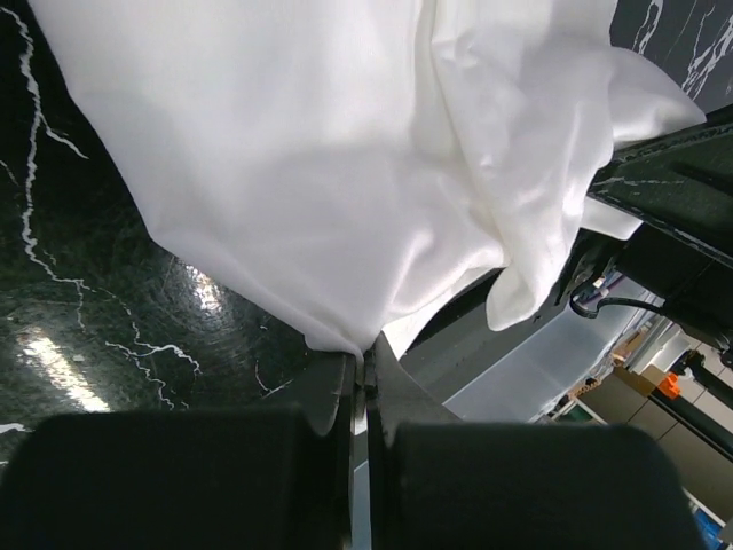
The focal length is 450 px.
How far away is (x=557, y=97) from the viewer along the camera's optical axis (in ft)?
0.539

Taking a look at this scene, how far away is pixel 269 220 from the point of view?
5.24 inches

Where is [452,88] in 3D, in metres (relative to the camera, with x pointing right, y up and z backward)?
(0.029, 0.065, -0.151)

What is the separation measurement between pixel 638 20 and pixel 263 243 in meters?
0.236

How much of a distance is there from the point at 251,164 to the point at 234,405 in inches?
5.11

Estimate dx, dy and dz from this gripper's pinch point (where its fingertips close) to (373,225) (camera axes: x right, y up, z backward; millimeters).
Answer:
(4, 37, -1)

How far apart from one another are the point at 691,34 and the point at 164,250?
0.341m

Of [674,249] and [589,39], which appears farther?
[674,249]

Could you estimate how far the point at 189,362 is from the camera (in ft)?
0.578

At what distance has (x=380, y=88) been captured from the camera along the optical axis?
142 mm

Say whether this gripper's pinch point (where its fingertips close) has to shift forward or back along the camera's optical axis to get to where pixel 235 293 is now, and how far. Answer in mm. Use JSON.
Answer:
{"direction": "forward", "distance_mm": 20}

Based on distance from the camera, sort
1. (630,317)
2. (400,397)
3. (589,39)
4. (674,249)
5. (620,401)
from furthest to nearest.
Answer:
(620,401) > (630,317) > (674,249) > (589,39) > (400,397)

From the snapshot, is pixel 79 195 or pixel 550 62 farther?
pixel 550 62

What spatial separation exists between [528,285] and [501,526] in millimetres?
142

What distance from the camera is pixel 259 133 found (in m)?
0.124

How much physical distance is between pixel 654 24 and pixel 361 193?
0.221 metres

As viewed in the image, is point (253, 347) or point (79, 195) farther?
point (253, 347)

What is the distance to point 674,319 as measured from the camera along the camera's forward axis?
1.310 feet

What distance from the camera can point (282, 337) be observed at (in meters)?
0.204

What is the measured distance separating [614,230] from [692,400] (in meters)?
5.712

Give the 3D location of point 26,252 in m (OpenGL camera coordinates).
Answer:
(-0.088, 0.007, -0.114)

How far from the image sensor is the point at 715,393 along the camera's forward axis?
4.064 ft

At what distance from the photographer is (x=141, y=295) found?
14.4 centimetres

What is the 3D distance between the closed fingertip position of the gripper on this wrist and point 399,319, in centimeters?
1.5

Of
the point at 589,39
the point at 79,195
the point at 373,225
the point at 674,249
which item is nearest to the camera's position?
the point at 79,195

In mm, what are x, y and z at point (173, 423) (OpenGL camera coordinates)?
(-15, -11, -33)

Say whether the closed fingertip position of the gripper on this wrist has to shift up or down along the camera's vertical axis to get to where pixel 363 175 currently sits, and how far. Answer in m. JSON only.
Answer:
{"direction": "up", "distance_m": 0.053}
